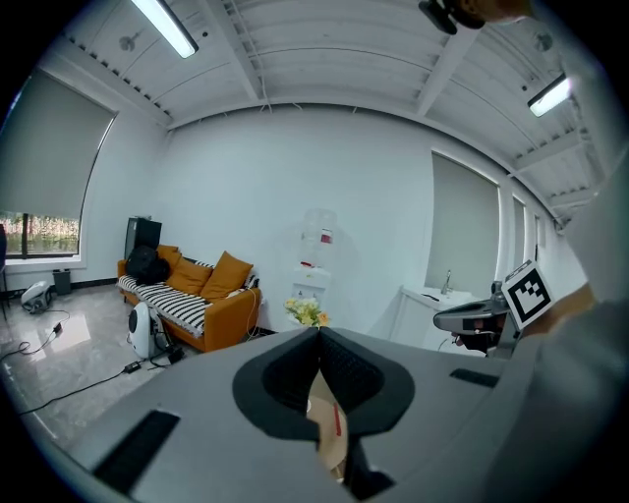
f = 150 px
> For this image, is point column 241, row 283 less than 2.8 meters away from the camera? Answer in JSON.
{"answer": true}
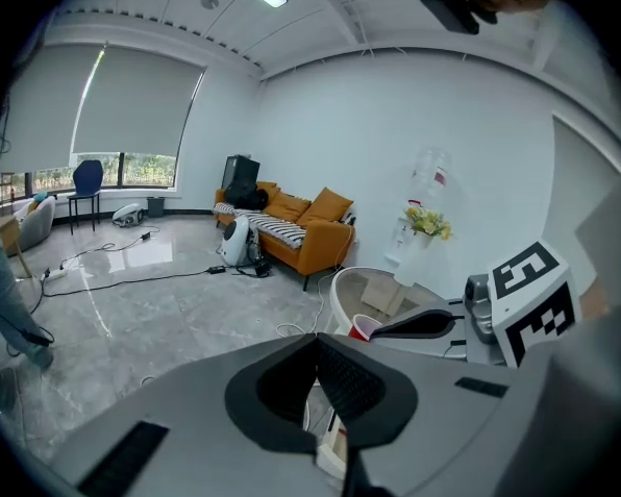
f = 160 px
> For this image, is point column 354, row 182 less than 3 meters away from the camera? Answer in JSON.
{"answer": true}
